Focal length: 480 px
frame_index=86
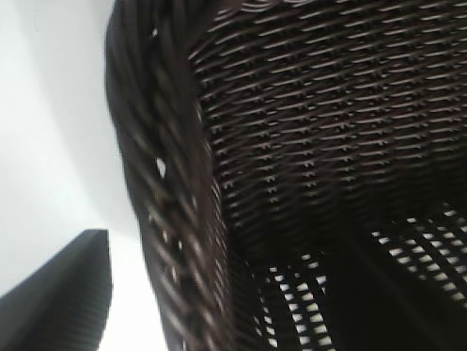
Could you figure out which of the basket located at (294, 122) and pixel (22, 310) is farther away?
basket located at (294, 122)

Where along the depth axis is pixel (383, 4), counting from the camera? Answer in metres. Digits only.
0.222

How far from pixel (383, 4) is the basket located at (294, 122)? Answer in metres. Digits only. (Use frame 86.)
0.067

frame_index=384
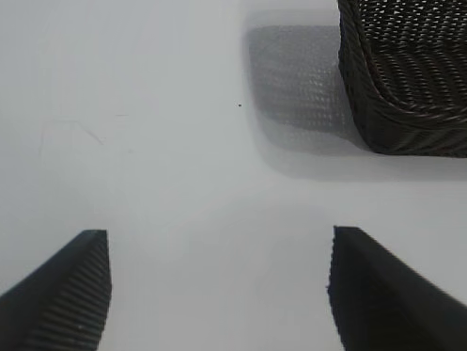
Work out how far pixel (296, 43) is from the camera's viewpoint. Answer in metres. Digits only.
0.530

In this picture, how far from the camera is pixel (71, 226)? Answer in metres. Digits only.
0.382

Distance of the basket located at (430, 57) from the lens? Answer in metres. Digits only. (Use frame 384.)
0.513

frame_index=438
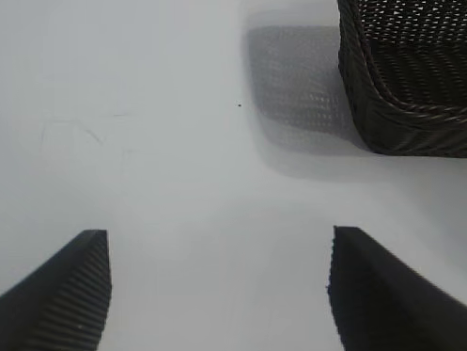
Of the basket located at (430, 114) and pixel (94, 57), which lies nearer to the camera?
basket located at (430, 114)

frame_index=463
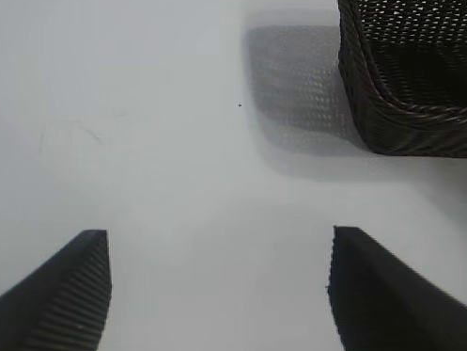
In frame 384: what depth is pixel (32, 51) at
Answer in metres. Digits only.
0.488

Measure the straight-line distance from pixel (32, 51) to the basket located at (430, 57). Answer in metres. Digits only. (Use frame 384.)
0.415

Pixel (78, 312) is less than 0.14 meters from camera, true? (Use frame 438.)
yep

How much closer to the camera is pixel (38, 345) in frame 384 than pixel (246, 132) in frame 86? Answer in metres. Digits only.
0.150

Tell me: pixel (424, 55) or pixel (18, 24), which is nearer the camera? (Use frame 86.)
pixel (18, 24)

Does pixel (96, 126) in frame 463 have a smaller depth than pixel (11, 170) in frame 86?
nope

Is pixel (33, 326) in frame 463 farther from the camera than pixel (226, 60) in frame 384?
nope

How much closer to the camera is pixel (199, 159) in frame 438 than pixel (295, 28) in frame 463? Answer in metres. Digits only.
0.116

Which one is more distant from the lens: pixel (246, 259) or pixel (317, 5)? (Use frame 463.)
pixel (317, 5)

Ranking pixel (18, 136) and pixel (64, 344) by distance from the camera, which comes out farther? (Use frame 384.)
pixel (18, 136)

